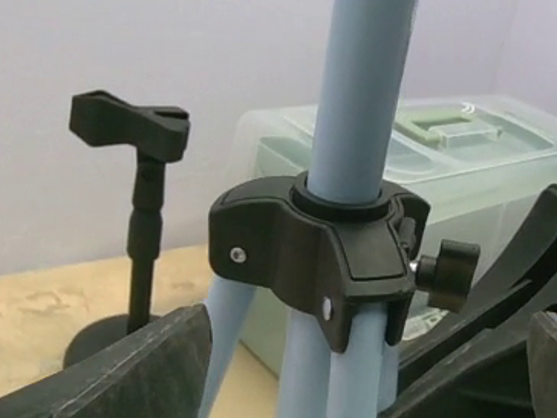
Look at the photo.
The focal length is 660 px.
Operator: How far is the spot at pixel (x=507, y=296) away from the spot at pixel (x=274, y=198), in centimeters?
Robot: Straight line: 11.6 cm.
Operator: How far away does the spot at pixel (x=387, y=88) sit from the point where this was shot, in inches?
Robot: About 6.7 in.
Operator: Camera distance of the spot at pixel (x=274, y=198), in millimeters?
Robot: Close to 189 mm.
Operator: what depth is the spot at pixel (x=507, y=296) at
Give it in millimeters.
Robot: Looks like 250 mm.
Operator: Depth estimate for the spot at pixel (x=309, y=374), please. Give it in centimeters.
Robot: Approximately 19.8 cm.
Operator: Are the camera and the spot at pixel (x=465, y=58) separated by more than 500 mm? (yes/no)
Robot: yes
